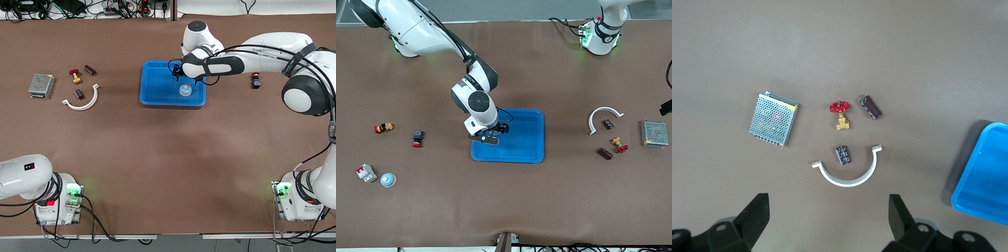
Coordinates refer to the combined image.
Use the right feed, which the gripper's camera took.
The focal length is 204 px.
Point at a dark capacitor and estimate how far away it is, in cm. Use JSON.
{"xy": [871, 107], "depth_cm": 52.6}
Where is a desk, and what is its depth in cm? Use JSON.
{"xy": [908, 53], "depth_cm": 51.6}
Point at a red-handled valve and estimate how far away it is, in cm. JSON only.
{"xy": [840, 115], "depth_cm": 53.3}
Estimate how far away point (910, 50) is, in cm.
51.4
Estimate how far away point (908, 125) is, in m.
0.552
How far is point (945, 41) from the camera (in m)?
0.505
